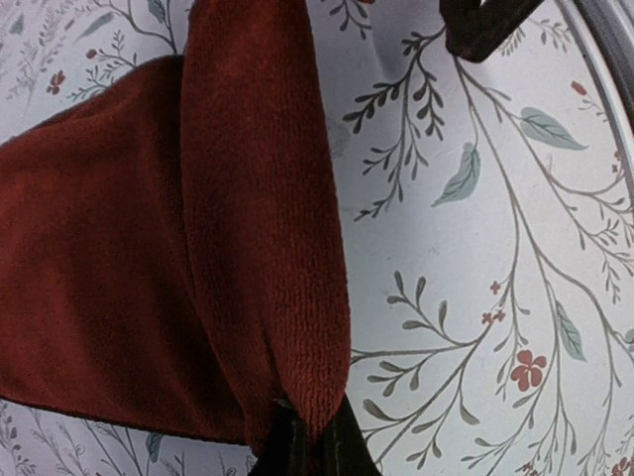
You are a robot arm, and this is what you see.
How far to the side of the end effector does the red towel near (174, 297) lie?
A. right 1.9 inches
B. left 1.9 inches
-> B. left 1.9 inches
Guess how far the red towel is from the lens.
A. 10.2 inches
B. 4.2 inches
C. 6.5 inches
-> B. 4.2 inches
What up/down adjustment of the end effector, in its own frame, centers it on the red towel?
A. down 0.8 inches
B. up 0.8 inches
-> B. up 0.8 inches
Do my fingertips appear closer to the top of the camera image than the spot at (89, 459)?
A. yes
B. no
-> A. yes
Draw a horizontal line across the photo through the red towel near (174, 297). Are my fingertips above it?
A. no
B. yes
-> A. no
